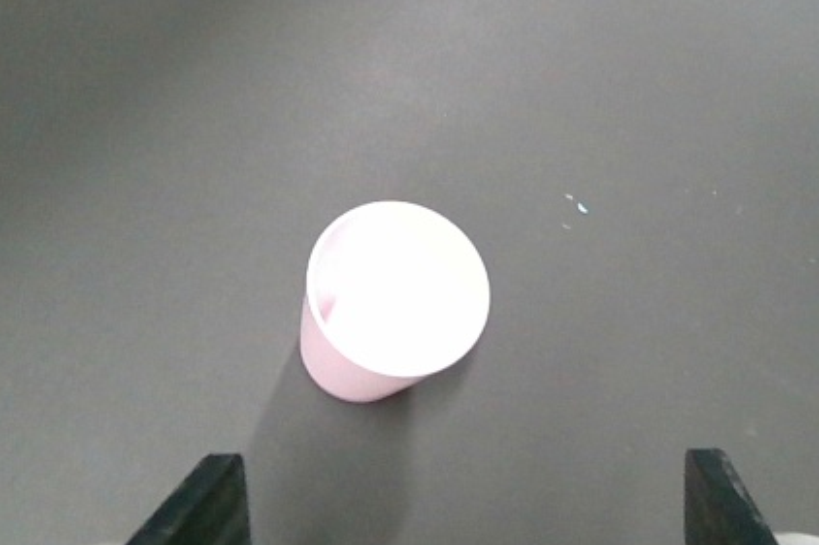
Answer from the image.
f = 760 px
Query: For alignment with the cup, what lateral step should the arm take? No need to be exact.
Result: 50 mm to the left.
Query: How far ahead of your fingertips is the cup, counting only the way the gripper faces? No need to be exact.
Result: 213 mm.
